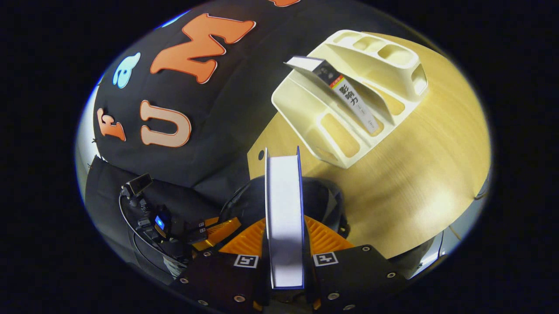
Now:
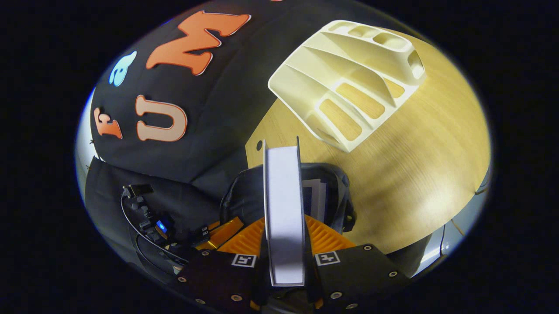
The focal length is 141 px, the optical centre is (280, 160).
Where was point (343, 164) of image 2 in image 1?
[339, 179]
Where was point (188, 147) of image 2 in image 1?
[191, 153]
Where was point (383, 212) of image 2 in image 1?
[375, 225]
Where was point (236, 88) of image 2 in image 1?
[240, 98]
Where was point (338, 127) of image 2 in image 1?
[337, 142]
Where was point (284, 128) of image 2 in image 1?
[285, 141]
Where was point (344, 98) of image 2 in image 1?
[345, 113]
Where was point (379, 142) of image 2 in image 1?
[375, 160]
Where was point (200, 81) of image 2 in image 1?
[204, 89]
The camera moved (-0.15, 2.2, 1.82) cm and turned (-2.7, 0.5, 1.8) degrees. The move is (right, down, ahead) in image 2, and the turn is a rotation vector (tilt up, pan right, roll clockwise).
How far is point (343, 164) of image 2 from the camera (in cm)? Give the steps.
In image 1: (339, 179)
Lens distortion: small
With the camera's turn undone = (339, 179) rotated by (2.7, -0.5, -1.8) degrees = (338, 170)
Disparity in y = 170 - 164 = 6 px, too small to triangulate
Depth ≈ 30.2 cm
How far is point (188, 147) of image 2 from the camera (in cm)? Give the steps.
In image 1: (191, 153)
Lens distortion: too large to triangulate
Depth ≈ 65.8 cm
